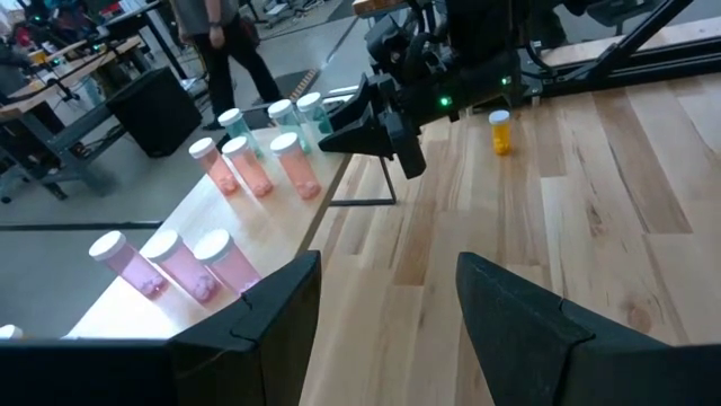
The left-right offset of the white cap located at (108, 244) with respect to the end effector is 21.0 cm to the left.
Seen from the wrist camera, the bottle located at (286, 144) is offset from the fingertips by 7.6 cm to the left.
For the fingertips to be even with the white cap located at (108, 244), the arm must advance 15.9 cm.
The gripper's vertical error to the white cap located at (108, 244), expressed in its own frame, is 7.0 cm down.
